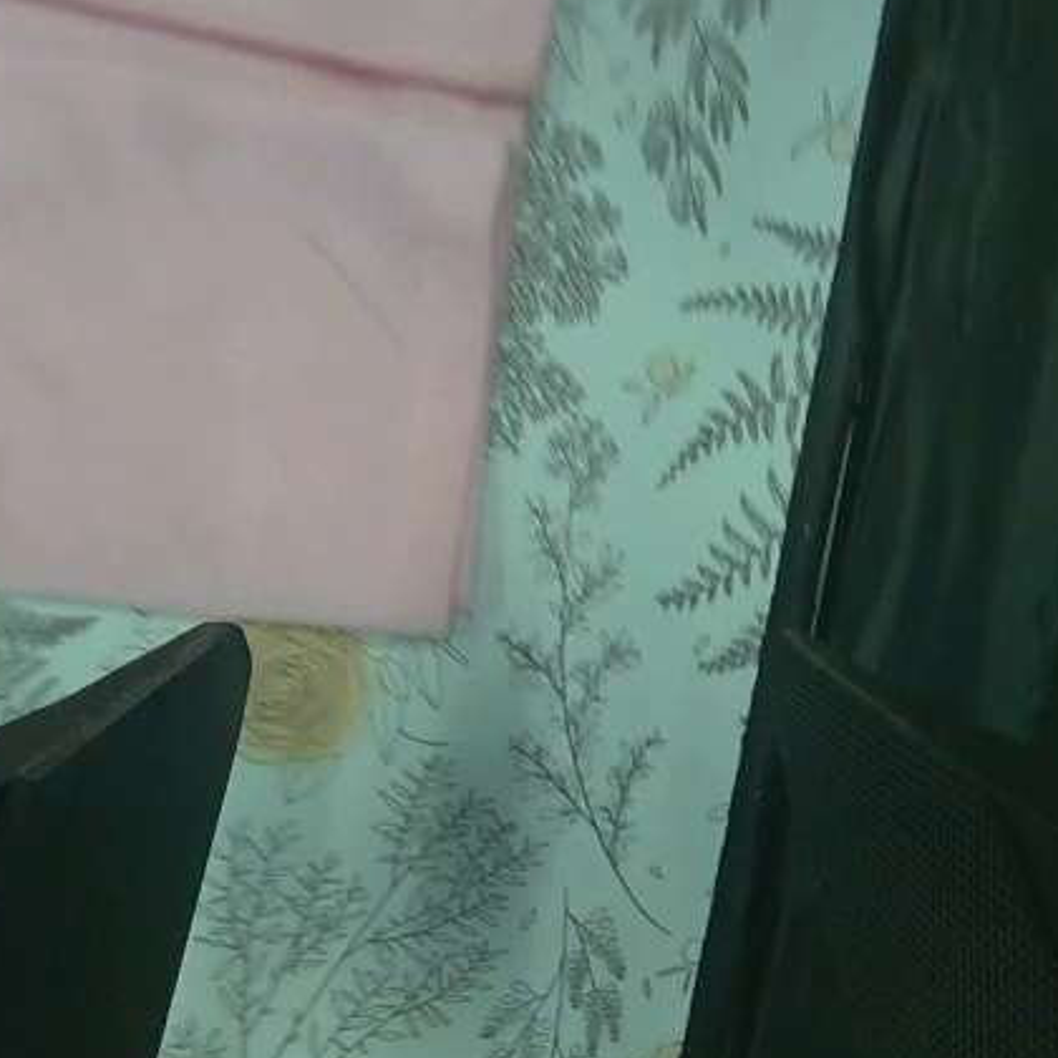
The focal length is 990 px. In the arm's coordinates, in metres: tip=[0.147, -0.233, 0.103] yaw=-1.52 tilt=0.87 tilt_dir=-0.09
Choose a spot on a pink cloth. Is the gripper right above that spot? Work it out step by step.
Pink cloth: at (112, 295)
Spot straight below the gripper: (446, 601)
Error right in the image ≈ -0.076 m
Error up in the image ≈ 0.070 m
Image right, in the arm's axes = (cos(yaw), sin(yaw)) = (cos(-1.52), sin(-1.52)) = (0.051, -0.999)
Image up, in the arm's axes = (-sin(yaw), cos(yaw)) = (0.999, 0.051)
Move = error right × image right + error up × image up = -0.076 × (0.051, -0.999) + 0.070 × (0.999, 0.051) = (0.066, 0.079) m
New position = tip + move = (0.147, -0.233) + (0.066, 0.079) = (0.213, -0.154) m
Length of the move = √(0.066² + 0.079²) = 0.103 m
Lined up (within 0.02 m)? 0.103 ≥ 0.02, so no
